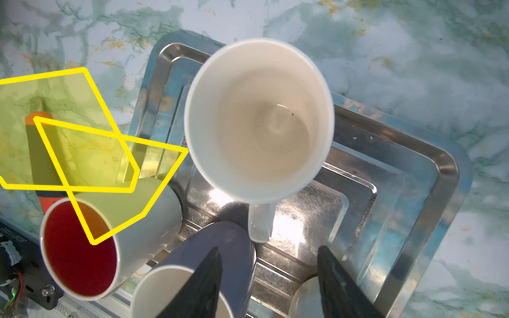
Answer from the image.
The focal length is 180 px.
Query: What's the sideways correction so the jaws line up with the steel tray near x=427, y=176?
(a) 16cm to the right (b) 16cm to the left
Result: a
